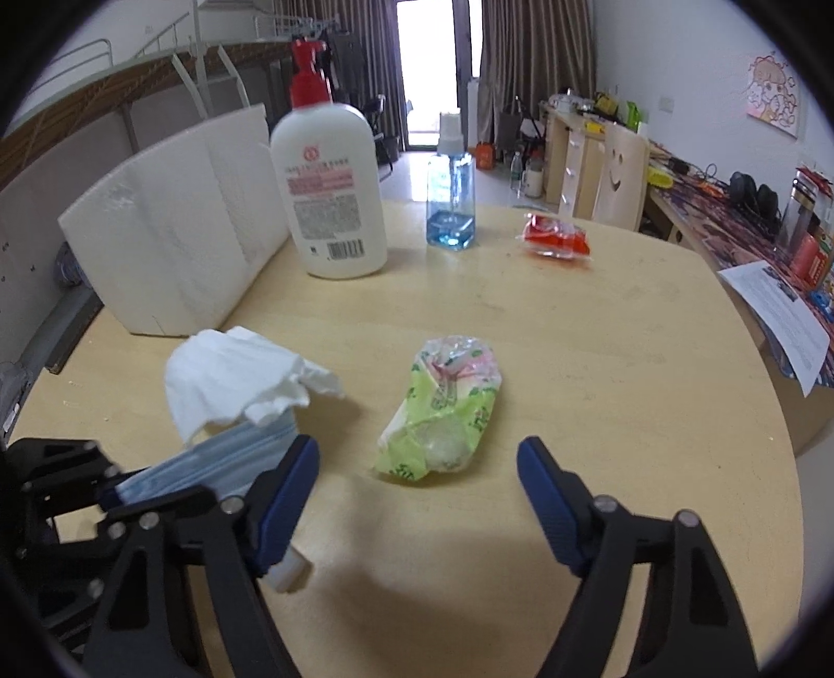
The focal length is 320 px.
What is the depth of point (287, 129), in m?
0.165
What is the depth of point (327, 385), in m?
0.147
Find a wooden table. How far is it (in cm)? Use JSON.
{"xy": [599, 365], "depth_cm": 18.8}
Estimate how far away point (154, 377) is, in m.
0.203
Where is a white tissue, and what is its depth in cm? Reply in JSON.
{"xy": [229, 380], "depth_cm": 12.5}
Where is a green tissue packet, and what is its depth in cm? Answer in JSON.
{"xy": [443, 411], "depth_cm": 14.1}
